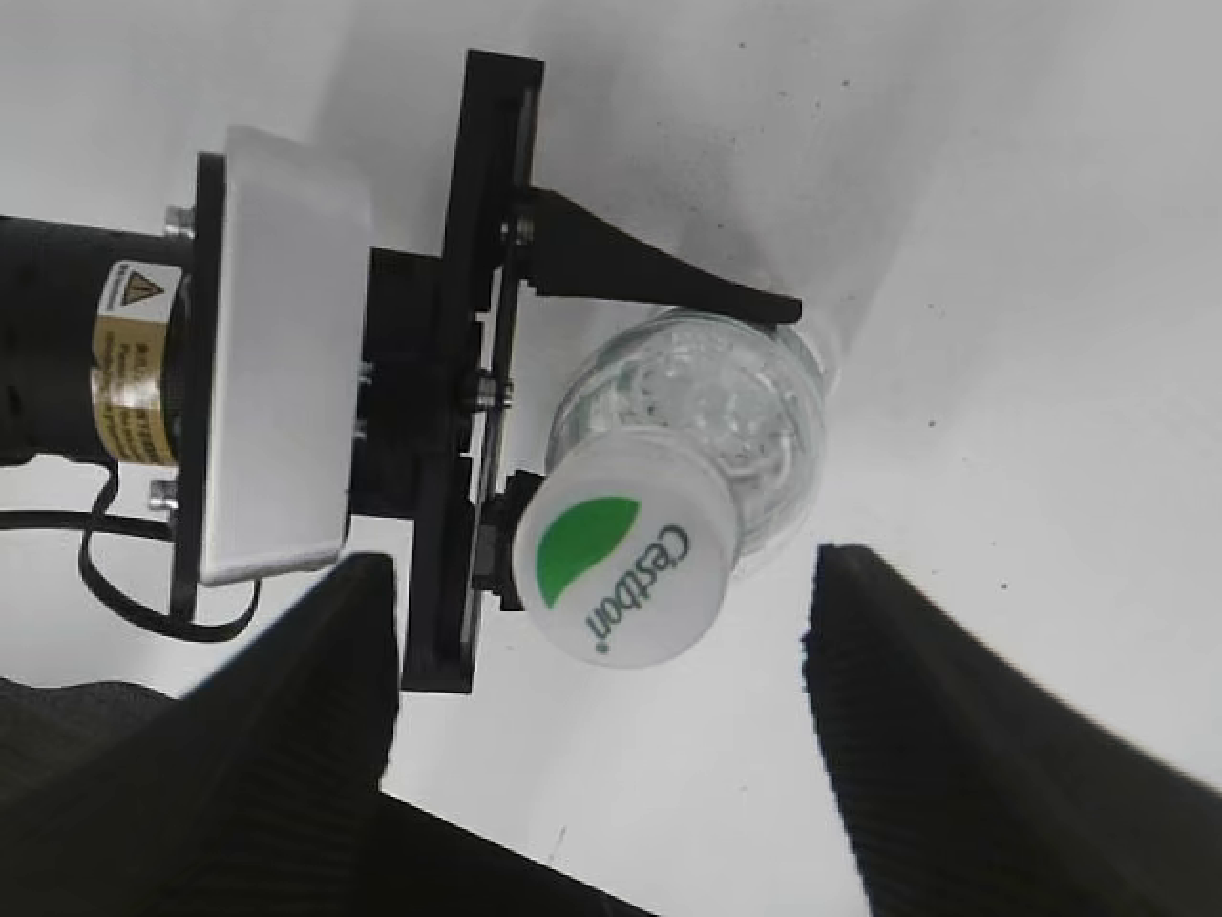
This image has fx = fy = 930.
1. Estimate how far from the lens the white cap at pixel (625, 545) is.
13.0 cm
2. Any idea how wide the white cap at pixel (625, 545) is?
3.0 cm
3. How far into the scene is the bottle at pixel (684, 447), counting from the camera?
14.0 cm
